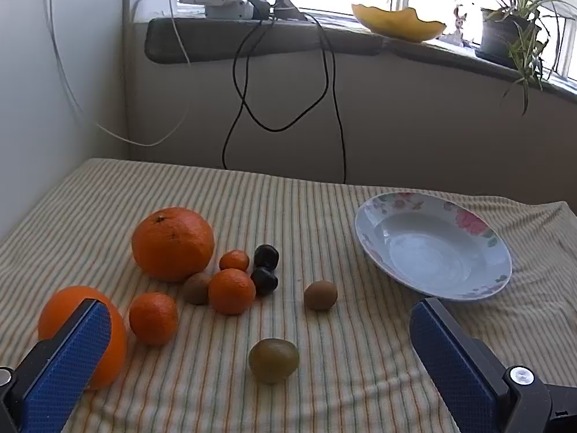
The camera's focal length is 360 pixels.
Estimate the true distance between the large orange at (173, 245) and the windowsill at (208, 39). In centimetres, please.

~42.1 centimeters

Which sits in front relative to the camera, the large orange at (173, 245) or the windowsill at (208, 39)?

the large orange

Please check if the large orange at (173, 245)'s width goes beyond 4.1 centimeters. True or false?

true

